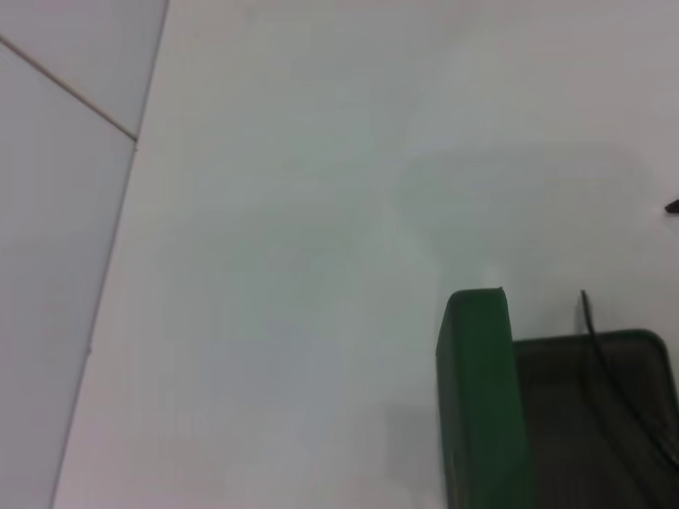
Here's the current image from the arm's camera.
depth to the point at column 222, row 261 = 36.1 centimeters
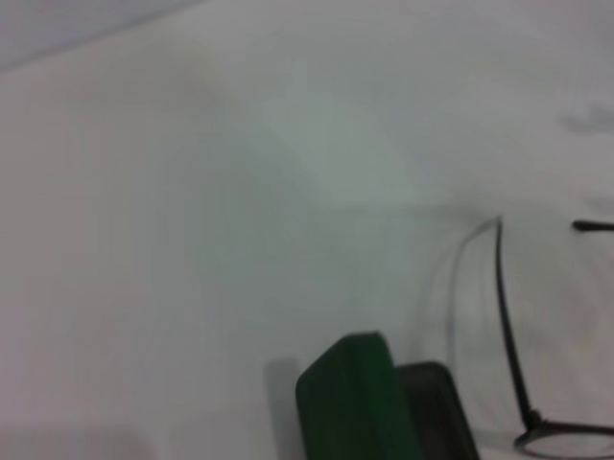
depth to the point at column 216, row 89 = 40.3 centimeters
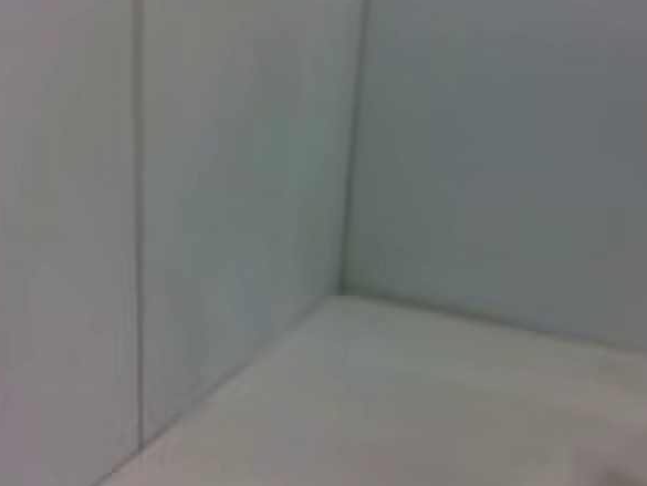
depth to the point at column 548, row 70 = 68.2 centimeters
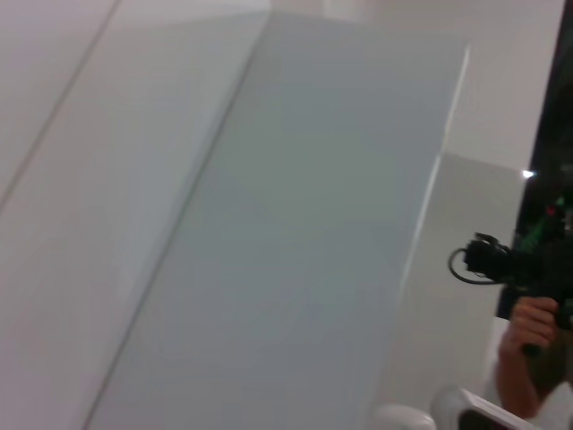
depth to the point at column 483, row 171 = 181.1 centimeters
